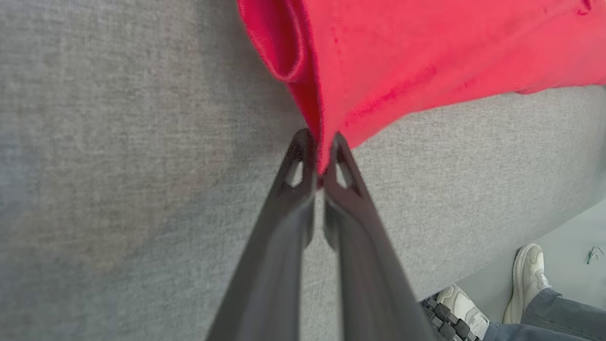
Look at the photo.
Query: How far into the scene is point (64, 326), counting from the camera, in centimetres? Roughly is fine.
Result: 9 cm
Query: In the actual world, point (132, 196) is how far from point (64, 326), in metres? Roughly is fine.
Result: 0.04 m
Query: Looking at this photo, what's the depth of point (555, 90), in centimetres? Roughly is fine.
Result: 25 cm
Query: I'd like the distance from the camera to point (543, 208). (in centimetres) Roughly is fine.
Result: 29 cm
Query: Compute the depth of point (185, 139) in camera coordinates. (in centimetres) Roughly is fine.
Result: 10 cm
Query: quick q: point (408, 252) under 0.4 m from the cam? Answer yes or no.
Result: yes
